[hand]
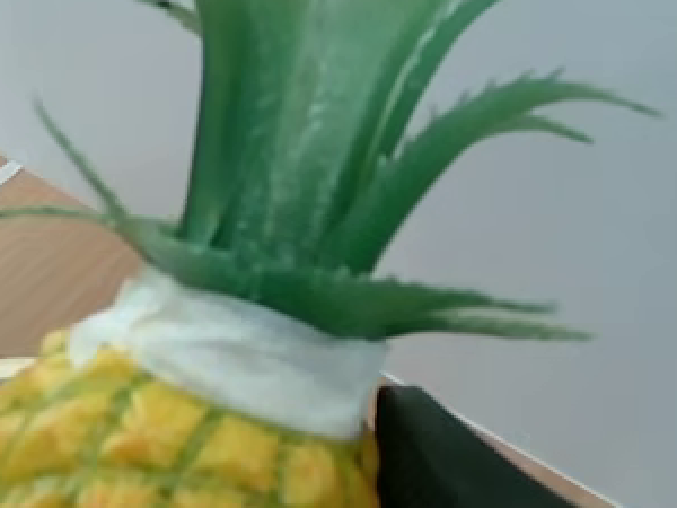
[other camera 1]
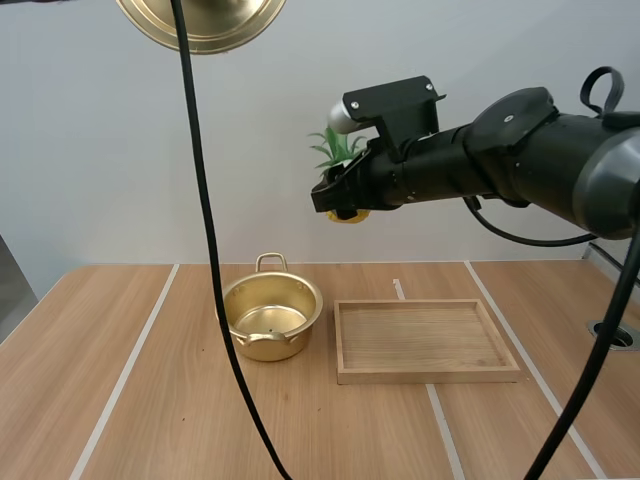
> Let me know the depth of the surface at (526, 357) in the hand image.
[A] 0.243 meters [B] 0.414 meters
B
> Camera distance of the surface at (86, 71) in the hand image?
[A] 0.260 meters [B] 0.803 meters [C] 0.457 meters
C
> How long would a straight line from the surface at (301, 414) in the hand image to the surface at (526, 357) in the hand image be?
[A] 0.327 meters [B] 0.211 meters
A
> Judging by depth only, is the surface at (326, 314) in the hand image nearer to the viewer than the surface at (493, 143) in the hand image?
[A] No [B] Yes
B
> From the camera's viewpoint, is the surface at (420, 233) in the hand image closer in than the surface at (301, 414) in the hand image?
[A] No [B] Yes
A
